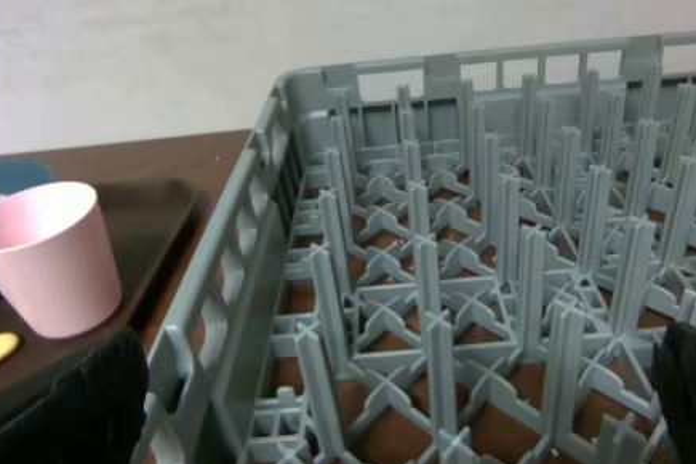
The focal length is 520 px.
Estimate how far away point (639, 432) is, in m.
0.240
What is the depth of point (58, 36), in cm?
55.8
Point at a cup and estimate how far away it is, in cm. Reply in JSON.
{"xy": [45, 279], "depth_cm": 30.8}
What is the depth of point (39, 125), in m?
0.610
